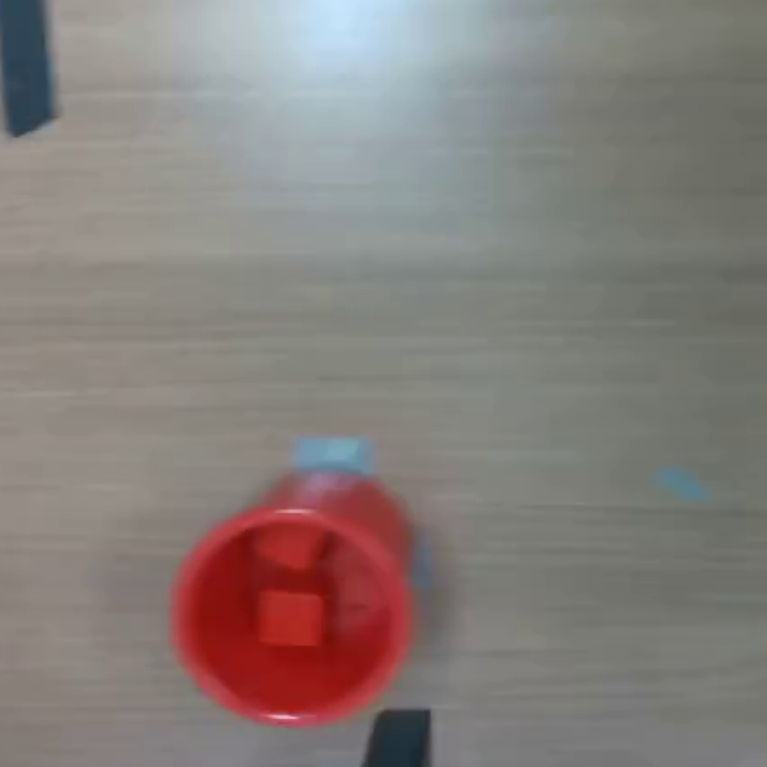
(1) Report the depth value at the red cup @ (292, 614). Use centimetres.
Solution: Looks like 48.6 centimetres.
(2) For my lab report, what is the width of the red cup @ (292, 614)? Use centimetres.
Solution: Roughly 9.2 centimetres.
